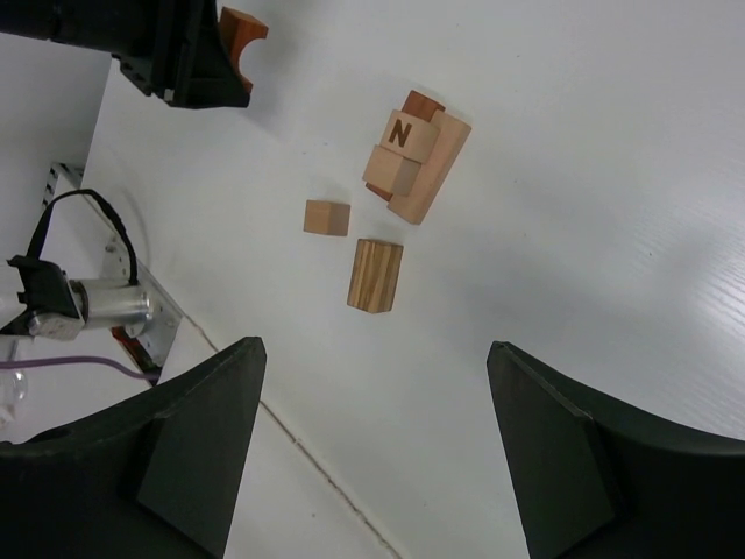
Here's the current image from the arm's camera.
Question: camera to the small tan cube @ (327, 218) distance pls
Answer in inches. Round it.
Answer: 16 in.

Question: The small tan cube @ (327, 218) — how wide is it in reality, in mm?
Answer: 41 mm.

